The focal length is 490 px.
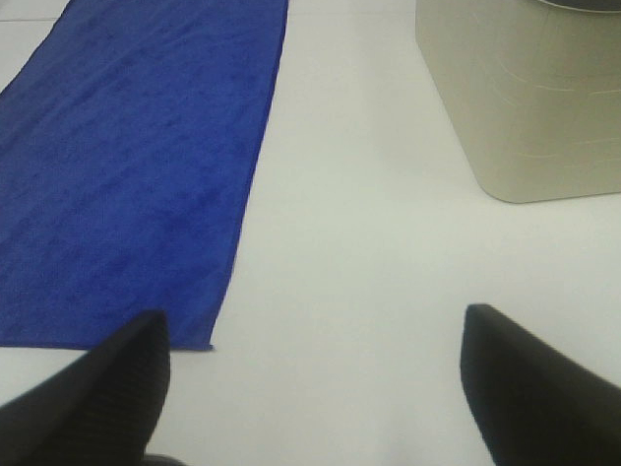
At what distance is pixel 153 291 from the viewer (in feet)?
1.332

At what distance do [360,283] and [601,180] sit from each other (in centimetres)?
21.9

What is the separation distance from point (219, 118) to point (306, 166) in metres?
0.114

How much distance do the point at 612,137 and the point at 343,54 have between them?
32.4 cm

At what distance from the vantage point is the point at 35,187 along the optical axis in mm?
469

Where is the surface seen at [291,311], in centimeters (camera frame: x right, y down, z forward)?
(-1.5, 6.2, 39.1)

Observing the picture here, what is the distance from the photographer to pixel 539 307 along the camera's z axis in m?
0.383

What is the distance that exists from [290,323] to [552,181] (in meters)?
0.245

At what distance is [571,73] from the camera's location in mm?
312

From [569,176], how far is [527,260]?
0.077 m

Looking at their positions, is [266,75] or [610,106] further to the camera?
[266,75]

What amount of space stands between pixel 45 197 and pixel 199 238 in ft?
0.512

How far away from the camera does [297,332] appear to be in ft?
1.249

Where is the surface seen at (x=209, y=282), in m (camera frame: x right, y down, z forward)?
(-0.084, 0.041, 0.409)

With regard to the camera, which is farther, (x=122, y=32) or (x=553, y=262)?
(x=122, y=32)

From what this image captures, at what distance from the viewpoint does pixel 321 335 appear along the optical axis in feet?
1.241

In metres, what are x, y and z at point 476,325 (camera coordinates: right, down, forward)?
(0.037, 0.020, 0.111)

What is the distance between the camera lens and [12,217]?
45.0cm

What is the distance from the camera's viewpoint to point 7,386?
365 mm

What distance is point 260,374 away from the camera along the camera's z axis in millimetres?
363

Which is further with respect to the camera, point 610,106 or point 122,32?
point 122,32
